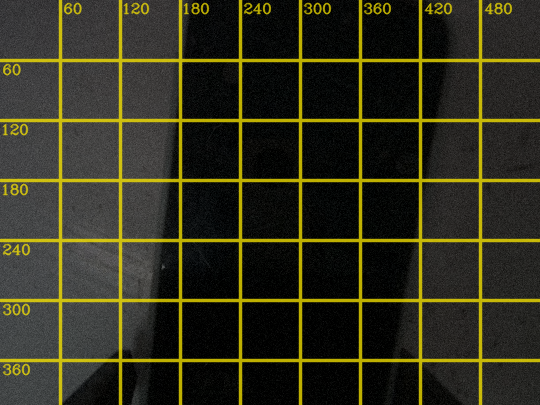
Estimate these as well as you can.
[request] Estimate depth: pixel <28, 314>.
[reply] 9.6 centimetres
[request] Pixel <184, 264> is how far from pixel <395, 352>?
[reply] 6.6 centimetres
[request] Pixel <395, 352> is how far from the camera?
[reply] 9.0 centimetres
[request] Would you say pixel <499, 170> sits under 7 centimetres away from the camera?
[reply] no
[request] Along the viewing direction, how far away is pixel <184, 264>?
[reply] 8.7 centimetres
